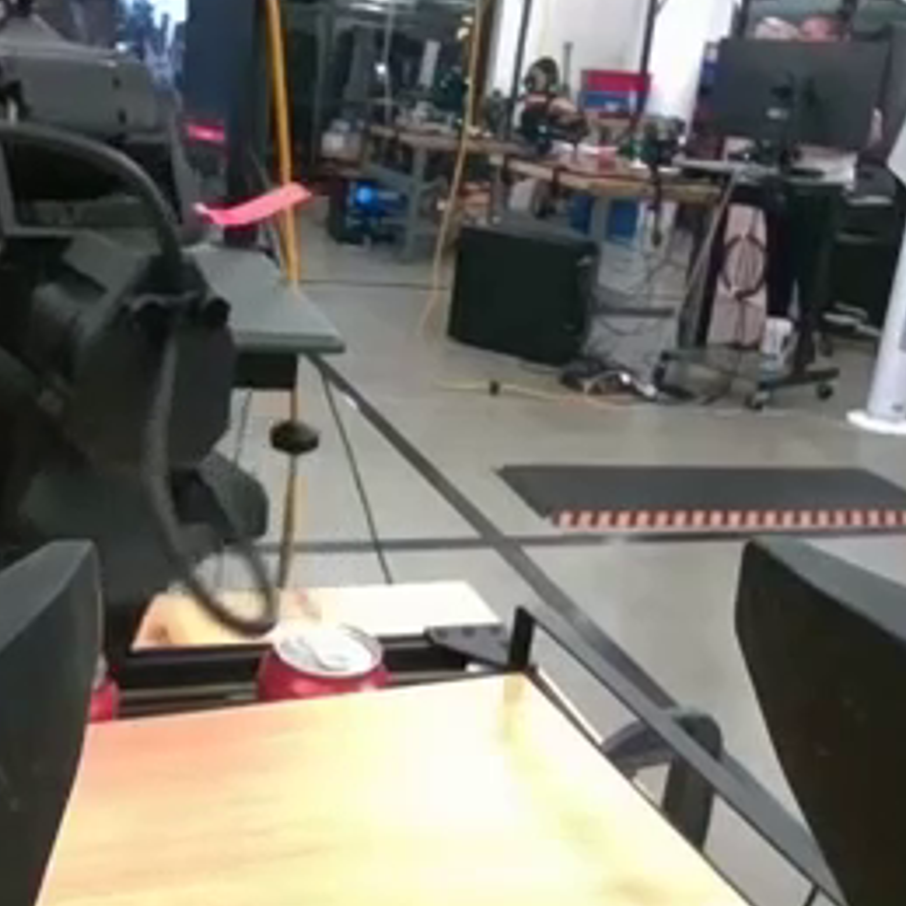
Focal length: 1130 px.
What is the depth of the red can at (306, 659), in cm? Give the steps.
Real size ≈ 5.6 cm
Edges: (261, 665), (379, 652)
Size in pixels = √((379 - 261)² + (665 - 652)²) = 119 px
Distance from the camera = focal length · real size / size in pixels = 1130 · 5.6 / 119 = 53.2 cm
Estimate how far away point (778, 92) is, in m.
4.257
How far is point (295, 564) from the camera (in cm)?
278.2
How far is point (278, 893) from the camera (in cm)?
35.7
